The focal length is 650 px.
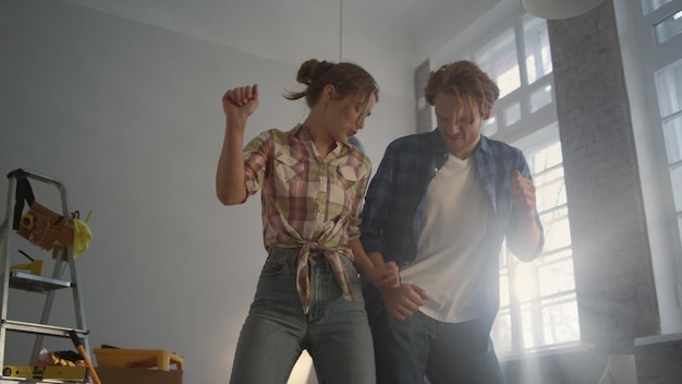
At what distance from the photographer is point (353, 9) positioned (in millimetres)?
7434

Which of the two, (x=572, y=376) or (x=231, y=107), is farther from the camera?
(x=572, y=376)

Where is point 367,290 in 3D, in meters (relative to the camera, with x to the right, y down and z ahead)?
(0.07, 0.26, 1.75)

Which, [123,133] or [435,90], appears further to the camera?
[123,133]

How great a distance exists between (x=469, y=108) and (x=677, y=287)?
3.50 metres

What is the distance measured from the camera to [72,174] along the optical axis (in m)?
5.69

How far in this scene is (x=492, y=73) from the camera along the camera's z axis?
7.14m

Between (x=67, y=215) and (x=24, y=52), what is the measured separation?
245 centimetres

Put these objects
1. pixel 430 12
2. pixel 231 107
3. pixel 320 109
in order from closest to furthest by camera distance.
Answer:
1. pixel 231 107
2. pixel 320 109
3. pixel 430 12

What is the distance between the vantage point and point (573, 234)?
5125 mm

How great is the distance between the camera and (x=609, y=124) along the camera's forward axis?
5000 mm

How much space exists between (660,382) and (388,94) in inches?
176

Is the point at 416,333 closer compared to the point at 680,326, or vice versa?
the point at 416,333

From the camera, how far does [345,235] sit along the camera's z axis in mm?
1646

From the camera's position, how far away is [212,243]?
20.2 ft

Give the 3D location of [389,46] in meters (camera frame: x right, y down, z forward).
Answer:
(0.59, -1.76, 7.88)

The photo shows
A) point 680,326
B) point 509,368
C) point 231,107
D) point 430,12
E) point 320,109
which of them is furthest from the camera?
point 430,12

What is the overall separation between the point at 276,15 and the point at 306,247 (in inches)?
240

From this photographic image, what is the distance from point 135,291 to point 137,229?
56 centimetres

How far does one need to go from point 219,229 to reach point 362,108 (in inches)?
185

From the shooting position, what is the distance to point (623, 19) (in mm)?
5266

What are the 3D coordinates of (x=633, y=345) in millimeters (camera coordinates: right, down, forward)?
(2013, 1054, 4492)

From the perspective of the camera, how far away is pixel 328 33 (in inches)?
295
